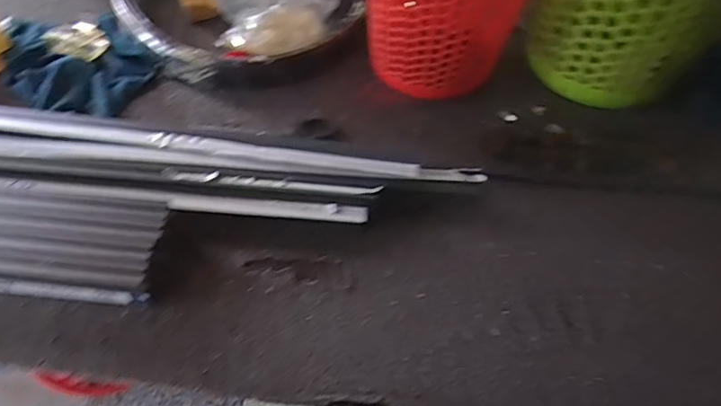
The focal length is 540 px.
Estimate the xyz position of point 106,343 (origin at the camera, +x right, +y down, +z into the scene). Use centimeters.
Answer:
(-23.1, 12.8, 48.1)

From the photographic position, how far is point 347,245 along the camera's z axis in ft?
1.766

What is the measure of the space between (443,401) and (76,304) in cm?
34.4

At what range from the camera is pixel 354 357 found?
1.629 feet

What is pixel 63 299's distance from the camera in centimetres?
49.6

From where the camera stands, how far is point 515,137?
0.658 metres

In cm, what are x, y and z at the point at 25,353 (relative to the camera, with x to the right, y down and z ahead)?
(-30.0, 13.5, 46.9)

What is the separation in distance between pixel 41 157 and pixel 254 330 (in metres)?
0.295

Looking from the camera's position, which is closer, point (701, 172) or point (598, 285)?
point (598, 285)

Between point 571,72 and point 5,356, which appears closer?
point 5,356

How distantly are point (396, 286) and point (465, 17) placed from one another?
28.2 cm

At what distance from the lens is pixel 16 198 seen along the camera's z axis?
49.9 centimetres

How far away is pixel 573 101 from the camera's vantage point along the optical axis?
0.692 m

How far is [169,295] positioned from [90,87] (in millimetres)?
313

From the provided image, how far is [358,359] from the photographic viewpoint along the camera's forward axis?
496 millimetres

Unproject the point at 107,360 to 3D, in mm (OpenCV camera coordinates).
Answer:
(-227, 141, 476)

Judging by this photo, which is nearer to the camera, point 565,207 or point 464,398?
point 464,398

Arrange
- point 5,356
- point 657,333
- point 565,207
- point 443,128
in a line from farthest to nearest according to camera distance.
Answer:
1. point 443,128
2. point 565,207
3. point 657,333
4. point 5,356

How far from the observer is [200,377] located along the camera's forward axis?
18.39 inches

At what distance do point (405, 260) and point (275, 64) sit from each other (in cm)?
29.3

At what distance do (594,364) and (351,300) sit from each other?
21.6 centimetres

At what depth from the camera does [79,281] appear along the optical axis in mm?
468

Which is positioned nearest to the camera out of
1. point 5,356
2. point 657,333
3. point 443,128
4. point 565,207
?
point 5,356
